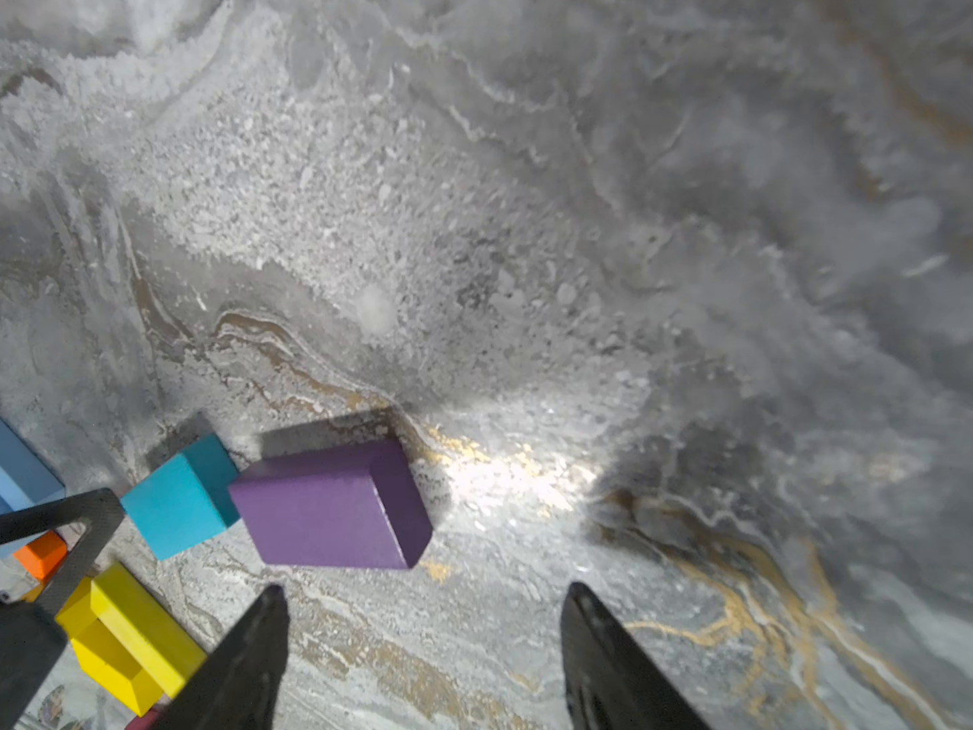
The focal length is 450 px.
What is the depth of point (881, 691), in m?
0.089
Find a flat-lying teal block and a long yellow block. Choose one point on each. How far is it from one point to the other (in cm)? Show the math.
Flat-lying teal block: pixel (179, 507), depth ≈ 16.1 cm
Long yellow block: pixel (157, 641), depth ≈ 22.5 cm
Offset across the image ≈ 9.5 cm
Depth offset = 22.5 − 16.1 = 6.4 cm
Distance = √(offset across the image² + depth offset²) = √(9.5² + 6.4²) = 11.5 cm
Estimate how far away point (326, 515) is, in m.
0.125
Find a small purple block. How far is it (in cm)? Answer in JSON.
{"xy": [330, 507], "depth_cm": 12.4}
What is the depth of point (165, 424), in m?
0.177
